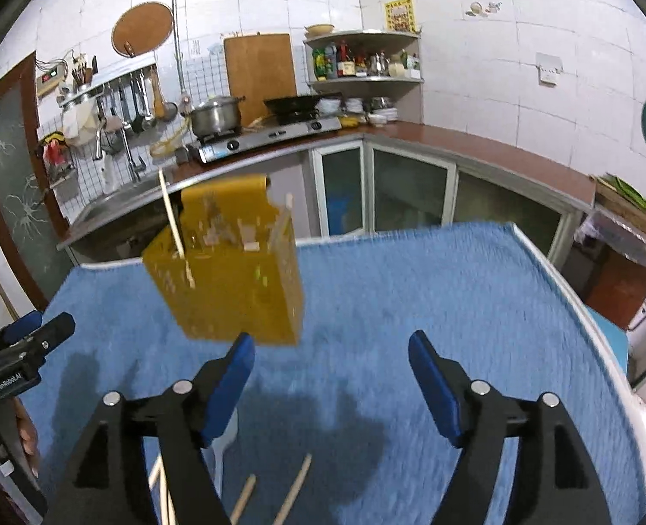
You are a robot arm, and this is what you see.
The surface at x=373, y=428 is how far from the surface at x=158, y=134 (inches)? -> roughly 62.5 inches
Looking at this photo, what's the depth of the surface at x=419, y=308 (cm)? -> roughly 31.2 centimetres
